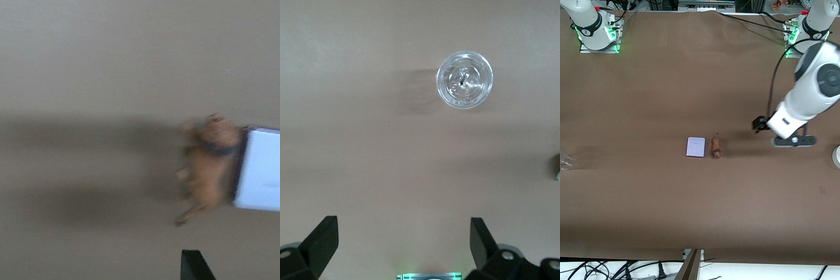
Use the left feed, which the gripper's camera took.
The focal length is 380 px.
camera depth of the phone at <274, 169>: 43 cm
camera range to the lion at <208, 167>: 38 cm
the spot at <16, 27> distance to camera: 34 cm
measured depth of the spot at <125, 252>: 42 cm
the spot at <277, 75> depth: 42 cm
